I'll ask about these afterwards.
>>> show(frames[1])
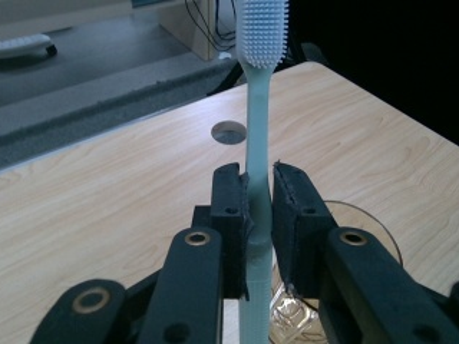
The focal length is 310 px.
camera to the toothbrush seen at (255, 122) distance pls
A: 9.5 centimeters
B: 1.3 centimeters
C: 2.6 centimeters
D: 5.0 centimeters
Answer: A
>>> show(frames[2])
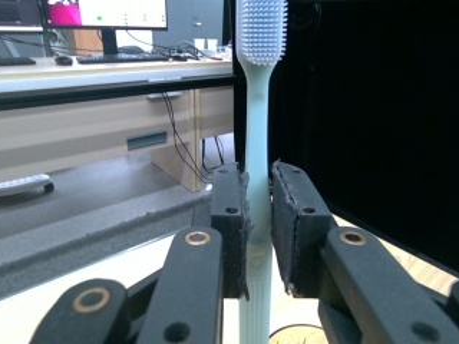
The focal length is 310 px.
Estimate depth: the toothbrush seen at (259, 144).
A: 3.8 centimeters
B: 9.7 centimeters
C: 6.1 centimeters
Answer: B
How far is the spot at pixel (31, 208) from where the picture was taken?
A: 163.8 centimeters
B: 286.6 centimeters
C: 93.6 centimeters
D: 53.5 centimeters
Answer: A
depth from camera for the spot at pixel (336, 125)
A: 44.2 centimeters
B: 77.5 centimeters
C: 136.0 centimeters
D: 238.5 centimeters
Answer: C
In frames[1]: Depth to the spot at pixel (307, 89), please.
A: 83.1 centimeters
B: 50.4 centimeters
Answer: B
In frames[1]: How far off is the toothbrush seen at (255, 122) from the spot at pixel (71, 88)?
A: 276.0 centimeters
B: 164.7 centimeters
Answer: B
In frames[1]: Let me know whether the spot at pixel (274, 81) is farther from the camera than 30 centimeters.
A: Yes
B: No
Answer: A
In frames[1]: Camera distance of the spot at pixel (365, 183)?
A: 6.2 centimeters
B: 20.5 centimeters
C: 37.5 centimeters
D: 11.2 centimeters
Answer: C
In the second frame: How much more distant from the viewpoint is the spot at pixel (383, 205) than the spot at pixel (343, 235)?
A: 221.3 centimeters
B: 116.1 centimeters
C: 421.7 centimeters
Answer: B
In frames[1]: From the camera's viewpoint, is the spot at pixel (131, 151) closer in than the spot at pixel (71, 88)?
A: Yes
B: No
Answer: A
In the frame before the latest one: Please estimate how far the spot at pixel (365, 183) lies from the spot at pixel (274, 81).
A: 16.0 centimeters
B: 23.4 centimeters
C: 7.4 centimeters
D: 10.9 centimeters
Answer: B
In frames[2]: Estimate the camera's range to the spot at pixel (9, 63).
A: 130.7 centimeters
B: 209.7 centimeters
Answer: A
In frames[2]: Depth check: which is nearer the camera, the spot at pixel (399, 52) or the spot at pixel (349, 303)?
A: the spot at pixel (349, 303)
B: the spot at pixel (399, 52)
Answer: A
